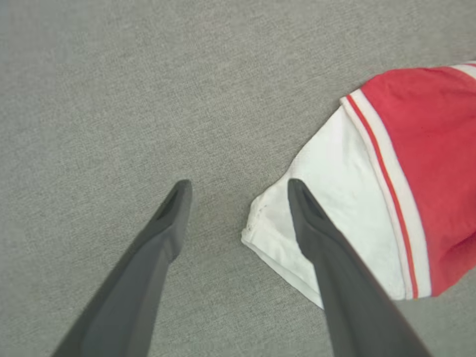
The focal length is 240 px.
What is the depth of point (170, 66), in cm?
18.9
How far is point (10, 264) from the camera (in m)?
0.185
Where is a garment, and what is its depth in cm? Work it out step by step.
Location: (421, 167)
Edge pixels: (379, 75), (432, 294)
Span in the image = sqrt((432 - 379)**2 + (294 - 75)**2) = 225 px
Real span ~ 16.9 cm
Distance from the camera = focal length * real span / span in the image = 240 * 16.9 / 225 = 18.0 cm
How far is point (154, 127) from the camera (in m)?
0.185
